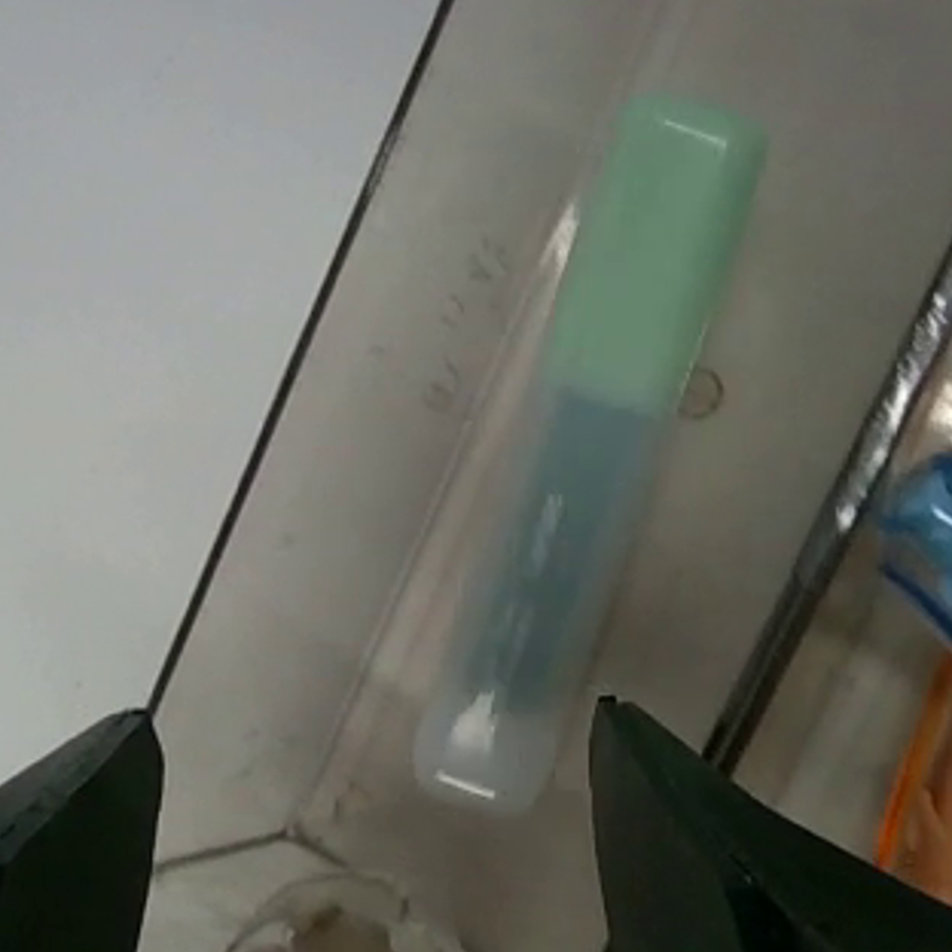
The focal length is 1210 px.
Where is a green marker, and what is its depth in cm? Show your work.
Location: (642, 285)
Endpoints: (475, 806), (698, 106)
Size in pixels = √((698 - 475)² + (806 - 106)²) = 735 px
Physical size ≈ 12.6 cm
Distance = focal length · physical size / size in pixels = 1210 · 12.6 / 735 = 20.7 cm
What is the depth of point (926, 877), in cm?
17.4
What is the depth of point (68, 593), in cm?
26.9
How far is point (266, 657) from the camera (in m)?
0.203
